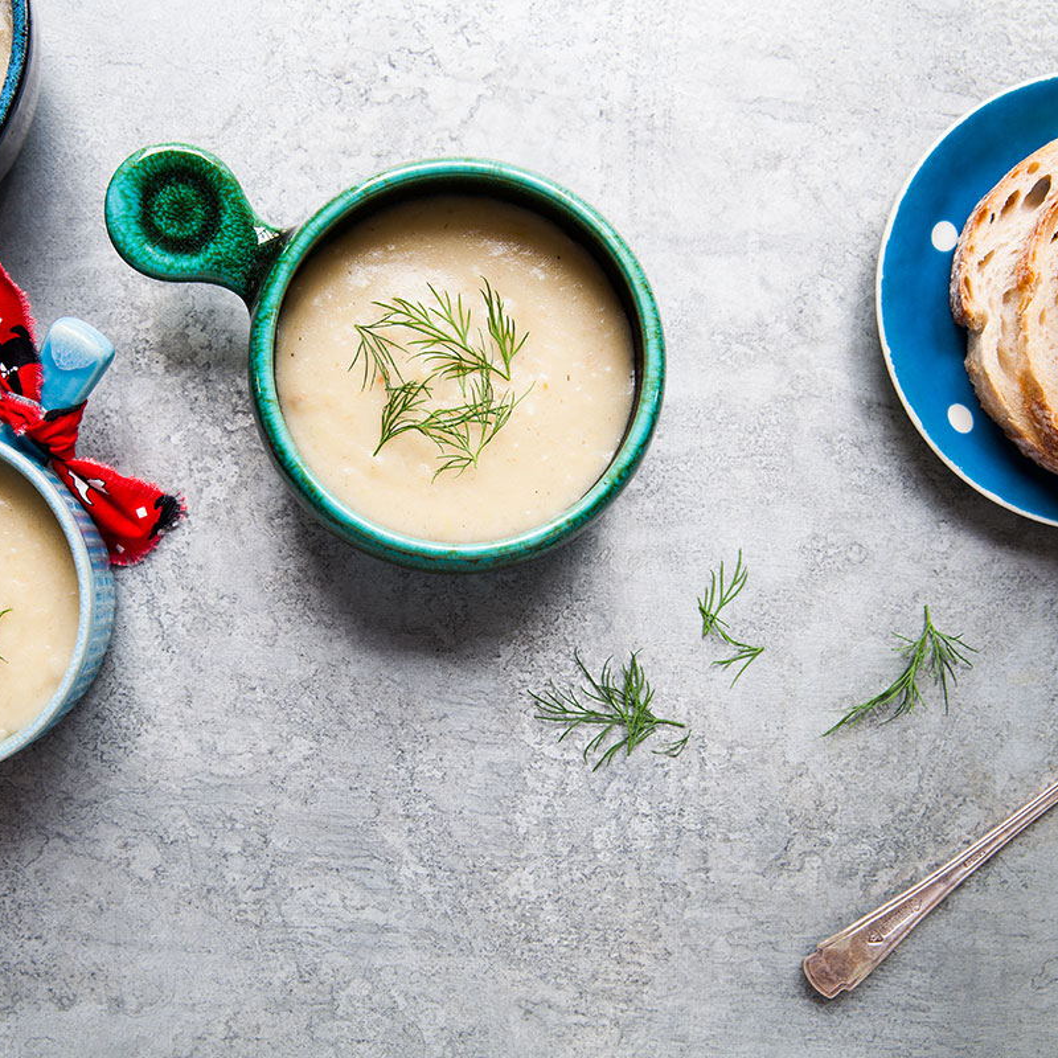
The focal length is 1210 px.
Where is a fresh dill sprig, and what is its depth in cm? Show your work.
Pixel: (438, 368)
Edge pixels: (414, 302), (476, 460)
Apparent size = sqrt((476 - 414)^2 + (460 - 302)^2) = 170 px
Real size ≈ 5.2 cm
Distance = focal length * real size / apparent size = 1210 * 5.2 / 170 = 37.0 cm
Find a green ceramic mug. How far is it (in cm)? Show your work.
Pixel: (262, 263)
Edge pixels: (115, 177), (643, 450)
Apparent size = sqrt((643 - 115)^2 + (450 - 177)^2) = 594 px
Real size ≈ 18.2 cm
Distance = focal length * real size / apparent size = 1210 * 18.2 / 594 = 37.1 cm
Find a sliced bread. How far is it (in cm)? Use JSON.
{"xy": [1004, 257], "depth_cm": 42.7}
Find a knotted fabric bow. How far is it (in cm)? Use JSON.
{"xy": [17, 376], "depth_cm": 41.9}
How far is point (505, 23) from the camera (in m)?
0.442
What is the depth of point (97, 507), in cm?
42.1
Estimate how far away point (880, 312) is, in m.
0.429
